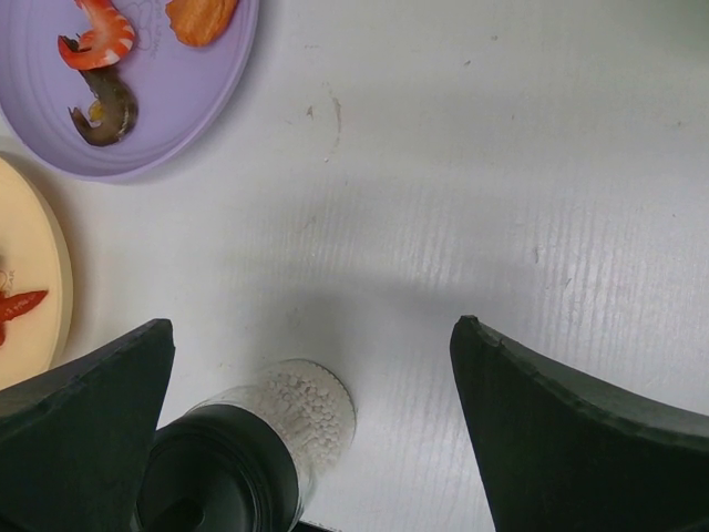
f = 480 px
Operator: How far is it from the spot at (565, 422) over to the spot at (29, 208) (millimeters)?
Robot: Approx. 351 millimeters
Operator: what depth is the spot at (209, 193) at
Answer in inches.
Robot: Approx. 11.2 inches
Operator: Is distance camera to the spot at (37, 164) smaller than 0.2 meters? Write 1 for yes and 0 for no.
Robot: 0
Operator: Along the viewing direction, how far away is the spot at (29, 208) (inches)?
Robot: Approx. 12.2 inches
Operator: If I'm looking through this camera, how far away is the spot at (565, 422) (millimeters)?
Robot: Approx. 85 millimeters
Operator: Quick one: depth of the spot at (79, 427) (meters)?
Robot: Approx. 0.086 meters
